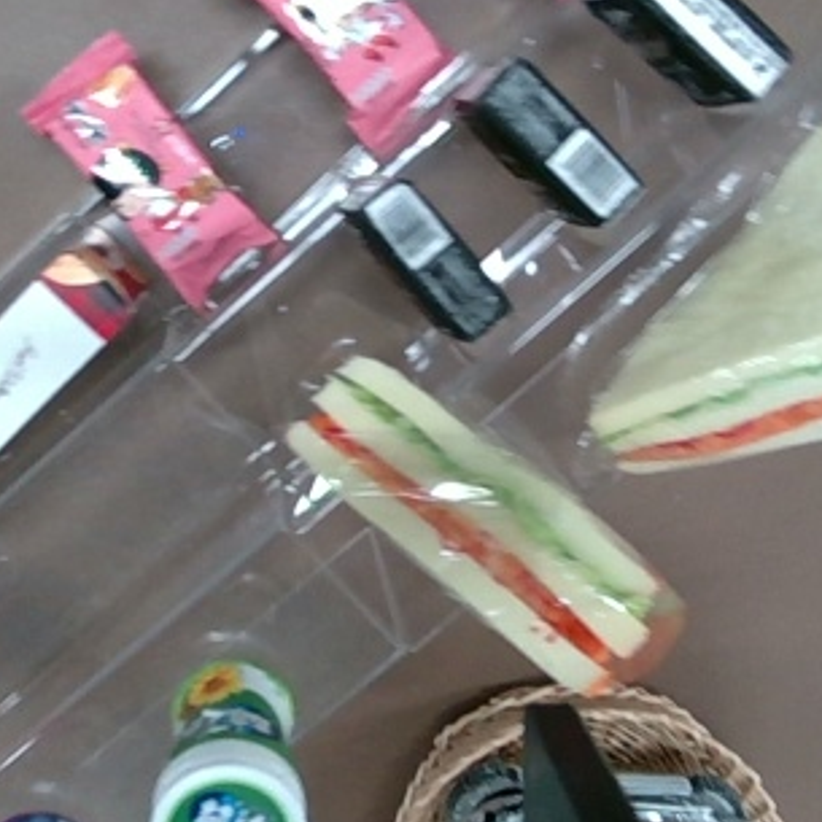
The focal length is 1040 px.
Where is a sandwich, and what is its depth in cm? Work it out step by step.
Position in the image: (483, 521)
Edges: (326, 386), (653, 663)
Size in pixels = √((653 − 326)² + (663 − 386)²) = 429 px
Physical size ≈ 15.3 cm
Distance from the camera = focal length × physical size ÷ size in pixels = 1040 × 15.3 ÷ 429 = 37.1 cm
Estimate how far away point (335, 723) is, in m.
0.611
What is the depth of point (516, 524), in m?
0.356
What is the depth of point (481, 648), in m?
0.603
